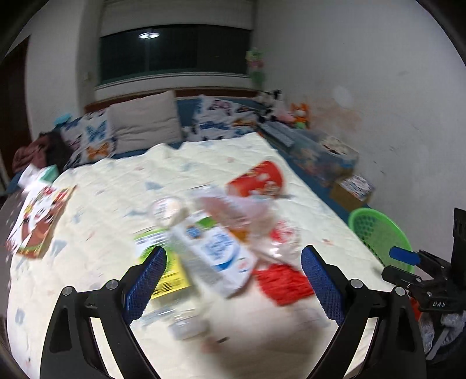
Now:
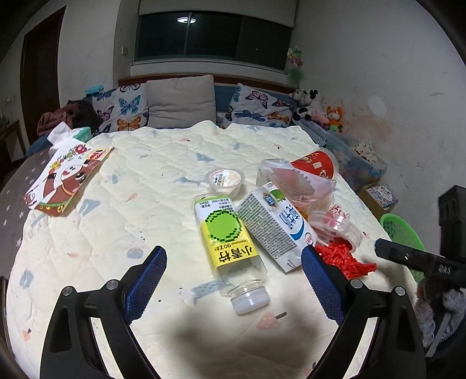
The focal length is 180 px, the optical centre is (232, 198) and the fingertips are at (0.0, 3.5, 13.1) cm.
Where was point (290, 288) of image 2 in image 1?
[231, 313]
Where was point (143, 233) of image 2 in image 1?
[100, 269]
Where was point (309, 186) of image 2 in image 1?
[237, 210]
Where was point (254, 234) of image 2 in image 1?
[186, 265]
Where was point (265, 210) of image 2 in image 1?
[188, 244]
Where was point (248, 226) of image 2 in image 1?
[183, 257]
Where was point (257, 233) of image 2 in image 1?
[188, 264]
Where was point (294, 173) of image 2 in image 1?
[219, 199]
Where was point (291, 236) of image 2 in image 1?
[215, 268]
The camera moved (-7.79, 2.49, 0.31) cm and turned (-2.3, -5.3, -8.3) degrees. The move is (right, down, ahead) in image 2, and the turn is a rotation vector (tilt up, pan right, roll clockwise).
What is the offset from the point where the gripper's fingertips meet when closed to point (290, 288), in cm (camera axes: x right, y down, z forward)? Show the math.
Match in image 1: (231, 313)
Lens distortion: too large to triangulate
Estimated depth ≈ 20.5 cm
Right of the camera ≈ 7.6 cm
Down from the camera ≈ 11.8 cm
Offset = (right, down, depth) - fingertips = (7.6, 11.8, 20.5) - (0.0, 3.5, 13.1) = (7.6, 8.3, 7.4) cm
Between the fingers? no
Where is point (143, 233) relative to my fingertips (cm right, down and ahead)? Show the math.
Match in image 1: (100, 269)
Lens distortion: too large to triangulate
Estimated depth ≈ 24.2 cm
Right of the camera ≈ -13.3 cm
Down from the camera ≈ 5.2 cm
Offset = (right, down, depth) - fingertips = (-13.3, 5.2, 24.2) - (0.0, 3.5, 13.1) = (-13.3, 1.7, 11.1) cm
Between the fingers? no
